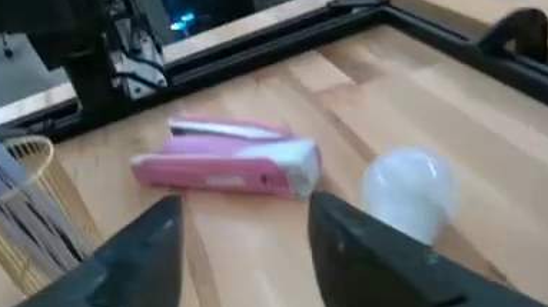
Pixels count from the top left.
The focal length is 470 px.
1. The arm sets a ruler down so it separates the white lightbulb from the pink stapler. Which side of the ruler is the white lightbulb on in the image, left or right?
Options: right | left
right
2. If the robot shifts sideways to the camera's left, does it go toward or away from the white lightbulb?
Options: toward | away from
away from
